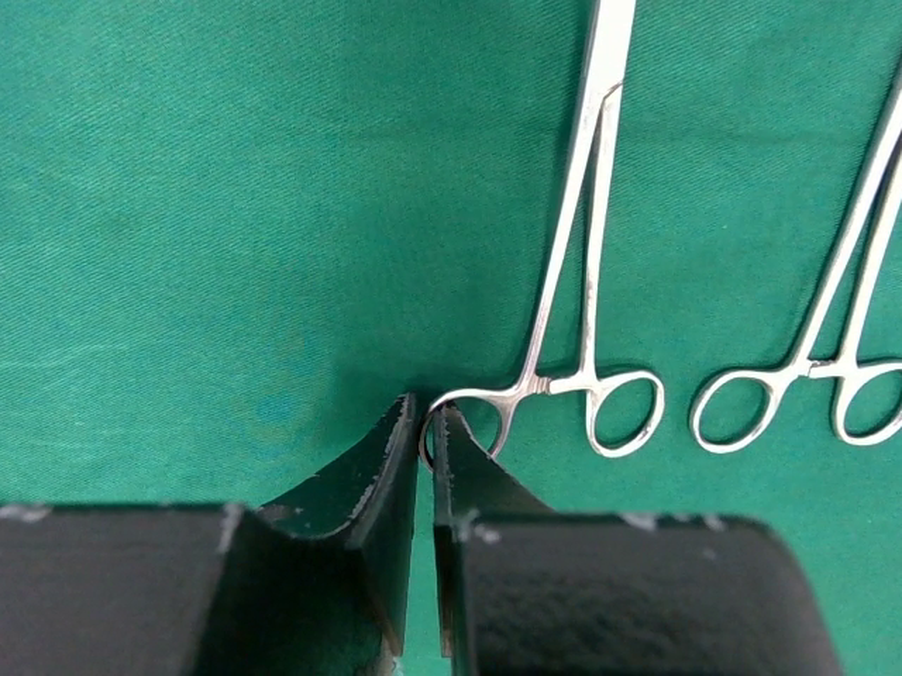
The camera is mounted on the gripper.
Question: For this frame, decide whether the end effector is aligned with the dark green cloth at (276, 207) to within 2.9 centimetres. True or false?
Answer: False

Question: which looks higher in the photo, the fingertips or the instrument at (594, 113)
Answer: The instrument at (594, 113)

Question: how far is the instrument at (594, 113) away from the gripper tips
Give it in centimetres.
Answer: 8.2

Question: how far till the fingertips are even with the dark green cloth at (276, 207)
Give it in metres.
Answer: 0.018

